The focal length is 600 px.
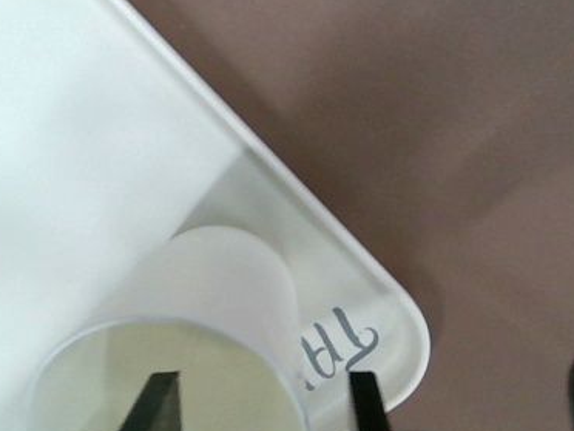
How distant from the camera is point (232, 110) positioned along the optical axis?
21.3cm

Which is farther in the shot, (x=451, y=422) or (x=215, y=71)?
(x=451, y=422)

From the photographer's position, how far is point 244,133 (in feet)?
0.680

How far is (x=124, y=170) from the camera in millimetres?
220

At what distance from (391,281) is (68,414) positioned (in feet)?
0.384

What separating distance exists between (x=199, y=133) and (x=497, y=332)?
0.458ft

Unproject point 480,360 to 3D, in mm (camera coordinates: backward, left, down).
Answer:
(-243, -78, 59)

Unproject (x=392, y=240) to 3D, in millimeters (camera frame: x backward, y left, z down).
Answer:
(-227, -40, 9)

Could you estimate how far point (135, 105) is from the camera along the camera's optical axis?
8.28 inches

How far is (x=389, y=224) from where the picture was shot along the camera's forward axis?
0.224 meters

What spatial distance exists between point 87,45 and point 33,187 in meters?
0.059

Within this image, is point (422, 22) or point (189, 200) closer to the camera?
point (422, 22)

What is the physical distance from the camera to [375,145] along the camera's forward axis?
0.701 ft

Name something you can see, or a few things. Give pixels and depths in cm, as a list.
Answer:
- cup [215,320]: 14.9 cm

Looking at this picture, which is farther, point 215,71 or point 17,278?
point 17,278

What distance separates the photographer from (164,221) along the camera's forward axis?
22.7 cm

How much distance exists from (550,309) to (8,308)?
217 millimetres

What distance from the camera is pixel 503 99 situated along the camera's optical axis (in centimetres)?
20.4
